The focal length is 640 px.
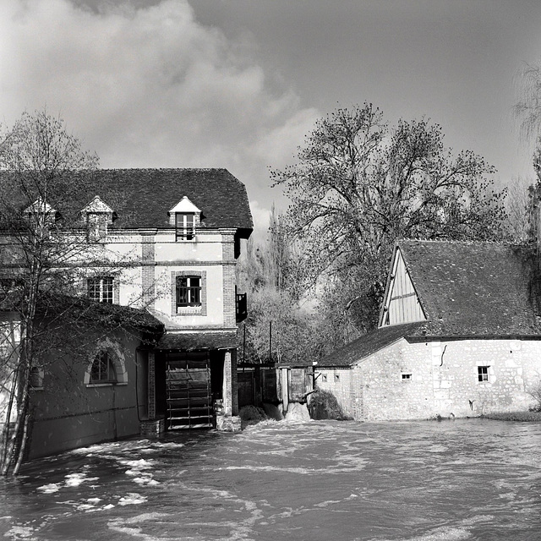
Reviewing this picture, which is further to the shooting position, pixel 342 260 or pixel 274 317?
pixel 274 317

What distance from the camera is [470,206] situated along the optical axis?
90.2 feet

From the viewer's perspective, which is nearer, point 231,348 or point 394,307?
point 231,348

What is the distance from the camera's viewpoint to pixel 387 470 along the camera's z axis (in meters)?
13.1

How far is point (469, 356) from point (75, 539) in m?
16.2

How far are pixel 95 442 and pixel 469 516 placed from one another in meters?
10.8

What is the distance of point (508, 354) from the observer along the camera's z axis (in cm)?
2183

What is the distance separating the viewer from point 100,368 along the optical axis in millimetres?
17719

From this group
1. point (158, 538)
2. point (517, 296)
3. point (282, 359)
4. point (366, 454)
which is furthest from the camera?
point (282, 359)

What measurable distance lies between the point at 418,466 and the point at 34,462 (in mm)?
8106

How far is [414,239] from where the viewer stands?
85.9 ft

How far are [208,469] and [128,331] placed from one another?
5.80 meters

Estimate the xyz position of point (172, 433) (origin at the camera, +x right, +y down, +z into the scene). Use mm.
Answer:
(-3150, 5205, 20578)

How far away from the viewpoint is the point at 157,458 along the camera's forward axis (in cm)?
1516

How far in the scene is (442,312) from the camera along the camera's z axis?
73.7 feet

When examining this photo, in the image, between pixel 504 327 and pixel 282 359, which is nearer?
pixel 504 327

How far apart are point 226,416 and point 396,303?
8.40m

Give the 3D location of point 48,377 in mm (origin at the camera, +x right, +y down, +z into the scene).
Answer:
(-4969, 2395, 14406)

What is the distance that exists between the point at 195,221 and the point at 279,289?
22555mm

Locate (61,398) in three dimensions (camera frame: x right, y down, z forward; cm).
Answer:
(-488, 299, 1501)

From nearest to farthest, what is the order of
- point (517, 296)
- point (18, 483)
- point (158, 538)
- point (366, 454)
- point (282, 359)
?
point (158, 538) → point (18, 483) → point (366, 454) → point (517, 296) → point (282, 359)

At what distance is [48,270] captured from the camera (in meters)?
12.6

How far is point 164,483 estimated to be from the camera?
12.2m
